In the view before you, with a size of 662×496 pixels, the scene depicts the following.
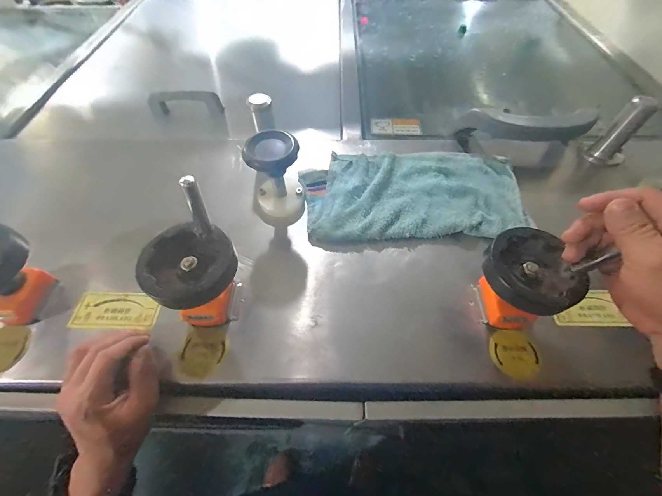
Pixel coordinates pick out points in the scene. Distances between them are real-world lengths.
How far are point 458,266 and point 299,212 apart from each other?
0.249m

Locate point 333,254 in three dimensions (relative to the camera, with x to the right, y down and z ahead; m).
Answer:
(0.004, 0.009, 0.431)

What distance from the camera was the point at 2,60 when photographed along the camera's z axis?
102.8cm

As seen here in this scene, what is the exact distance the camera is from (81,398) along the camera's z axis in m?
0.276

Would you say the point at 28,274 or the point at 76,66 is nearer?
the point at 28,274

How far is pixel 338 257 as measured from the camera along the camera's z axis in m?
0.428

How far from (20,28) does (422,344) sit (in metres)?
1.667

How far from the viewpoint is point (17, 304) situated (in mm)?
355

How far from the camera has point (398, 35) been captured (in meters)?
0.818

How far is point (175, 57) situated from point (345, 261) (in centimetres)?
122.7

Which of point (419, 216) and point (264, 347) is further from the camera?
point (419, 216)

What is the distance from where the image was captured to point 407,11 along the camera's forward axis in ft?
2.941

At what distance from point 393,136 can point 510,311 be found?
37.9 centimetres

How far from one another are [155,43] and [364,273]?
1.209m

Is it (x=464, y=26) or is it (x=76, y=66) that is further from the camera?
(x=464, y=26)

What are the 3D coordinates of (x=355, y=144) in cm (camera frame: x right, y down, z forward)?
(4.7, -20.0, 57.1)

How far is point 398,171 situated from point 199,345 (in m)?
0.397

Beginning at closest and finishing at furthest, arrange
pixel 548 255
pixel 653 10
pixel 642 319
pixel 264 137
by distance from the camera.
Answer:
1. pixel 642 319
2. pixel 548 255
3. pixel 264 137
4. pixel 653 10

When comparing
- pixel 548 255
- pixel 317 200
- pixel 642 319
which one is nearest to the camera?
pixel 642 319

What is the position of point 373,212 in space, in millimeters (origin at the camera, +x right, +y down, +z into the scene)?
(65, -54, 451)

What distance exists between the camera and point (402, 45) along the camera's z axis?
0.775m

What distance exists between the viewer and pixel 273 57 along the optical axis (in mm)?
827

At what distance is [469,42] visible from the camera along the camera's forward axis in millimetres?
836
